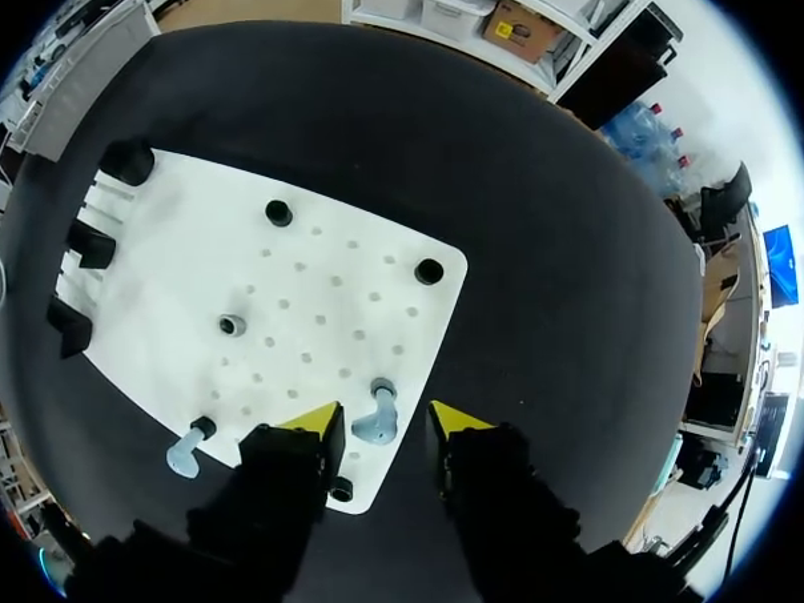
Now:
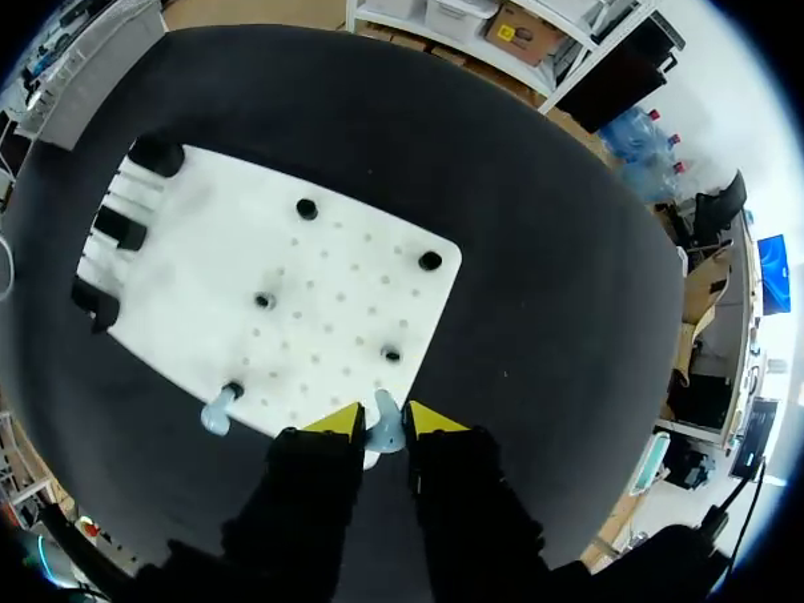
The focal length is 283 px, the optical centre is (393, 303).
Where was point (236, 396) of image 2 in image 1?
[205, 436]
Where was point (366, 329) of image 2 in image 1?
[352, 357]
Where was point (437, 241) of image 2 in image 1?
[437, 247]
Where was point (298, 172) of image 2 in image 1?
[273, 172]
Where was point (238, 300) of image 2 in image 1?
[205, 323]
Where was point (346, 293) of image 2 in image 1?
[327, 314]
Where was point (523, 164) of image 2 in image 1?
[533, 158]
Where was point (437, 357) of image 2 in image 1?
[440, 387]
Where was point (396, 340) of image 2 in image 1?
[388, 370]
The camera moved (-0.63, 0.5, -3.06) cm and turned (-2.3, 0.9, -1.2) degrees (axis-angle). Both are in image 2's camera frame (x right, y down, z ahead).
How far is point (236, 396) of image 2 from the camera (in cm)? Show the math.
Match in image 1: (205, 436)
Lens distortion: too large to triangulate
Depth by eye ≈ 14.1 cm
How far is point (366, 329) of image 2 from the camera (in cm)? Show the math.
Match in image 1: (352, 357)
Lens distortion: small
Without the rotation = (352, 357) rotated by (2.3, -0.9, 1.2) degrees = (347, 345)
Shift in x = 347 - 366 = -19 px
Pixels from centre = 347 - 393 = -46 px
Depth = (focal length × move right - pixels from centre × move ahead) / shift = (283 × (-0.63) - (-46) × (-3.06)) / (-19) = (-178.29 - 140.76) / (-19) = -319.05 / (-19) = 16.8 cm
